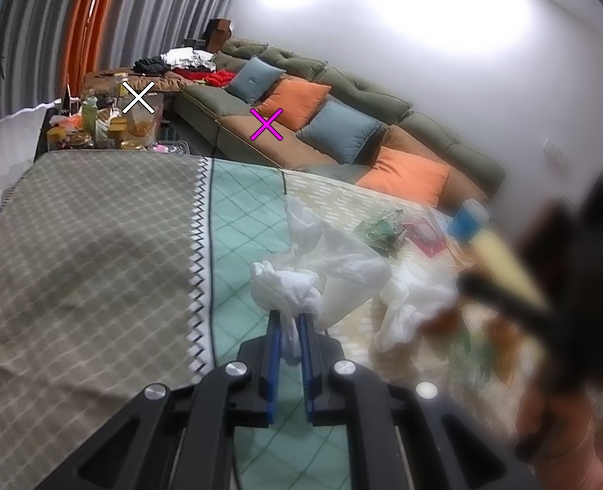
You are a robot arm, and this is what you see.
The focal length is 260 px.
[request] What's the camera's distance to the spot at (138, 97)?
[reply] 71.1 centimetres
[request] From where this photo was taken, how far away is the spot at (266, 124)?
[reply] 150.1 centimetres
